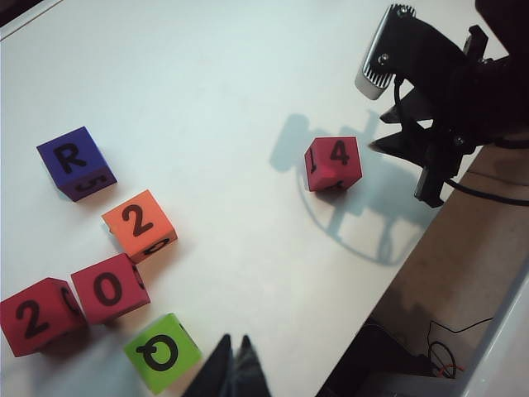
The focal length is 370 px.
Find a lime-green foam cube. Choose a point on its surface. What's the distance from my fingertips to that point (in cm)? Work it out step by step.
Where the fingertips would meet: pixel (234, 349), depth ≈ 9.5 cm
Lime-green foam cube: pixel (163, 353), depth ≈ 34.3 cm
Forward = object depth - fingertip depth = 34.3 - 9.5 = 24.8 cm
Right of the fingertips ≈ -9.0 cm
Down from the fingertips ≈ 10.2 cm
Total distance = √(forward² + right² + down²) = √(24.8² + (-9.0)² + 10.2²) = 28.3 cm
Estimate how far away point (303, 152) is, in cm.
48.3
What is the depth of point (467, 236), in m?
1.345
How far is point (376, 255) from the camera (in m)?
0.460
